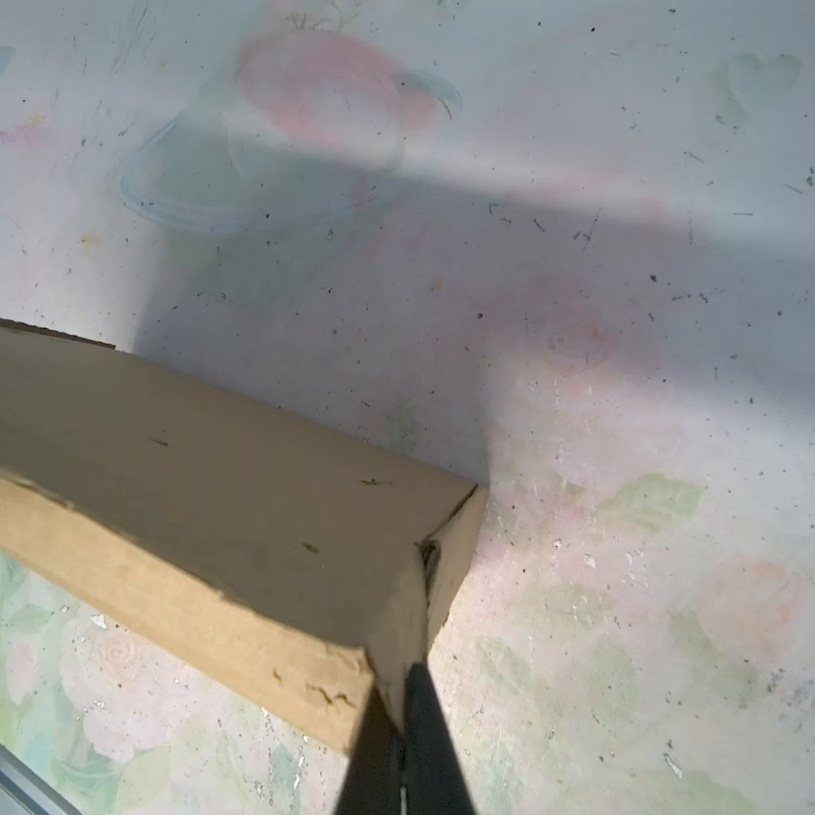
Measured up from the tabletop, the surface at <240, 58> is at 0.0 inches.
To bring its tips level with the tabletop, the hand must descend 7.2 inches.
